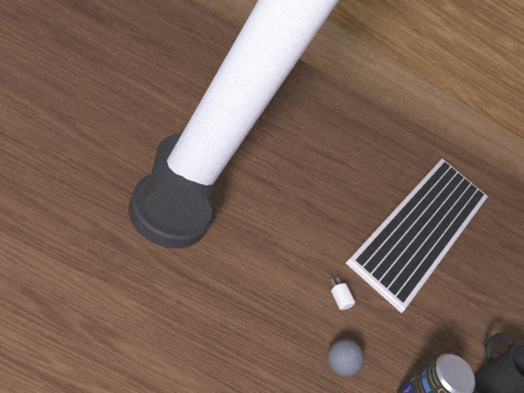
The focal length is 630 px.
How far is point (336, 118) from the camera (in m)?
1.39
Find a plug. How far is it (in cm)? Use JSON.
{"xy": [342, 295], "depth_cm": 106.2}
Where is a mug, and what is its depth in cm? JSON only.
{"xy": [502, 368], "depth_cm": 102.7}
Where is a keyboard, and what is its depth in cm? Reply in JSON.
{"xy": [417, 235], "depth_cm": 123.7}
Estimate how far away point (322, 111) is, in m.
1.39
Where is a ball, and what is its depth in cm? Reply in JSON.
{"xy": [345, 358], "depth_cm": 95.5}
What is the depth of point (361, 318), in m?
1.08
